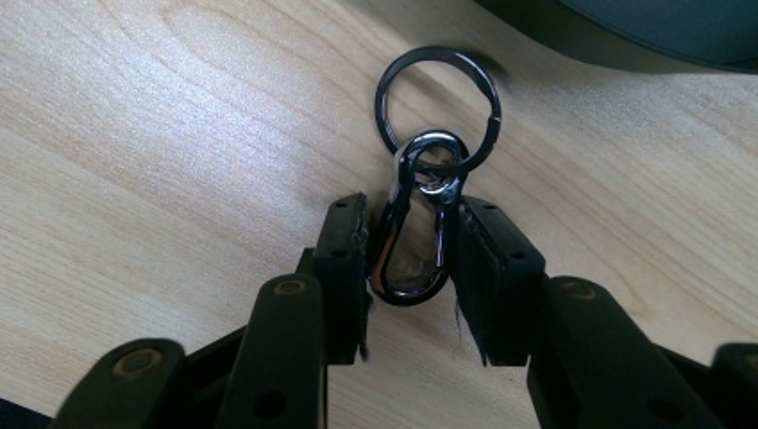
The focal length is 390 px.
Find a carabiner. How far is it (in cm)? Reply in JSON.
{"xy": [403, 294], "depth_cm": 9.2}
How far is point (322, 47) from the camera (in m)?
0.092
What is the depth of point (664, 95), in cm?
9.5
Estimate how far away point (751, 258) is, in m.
0.109
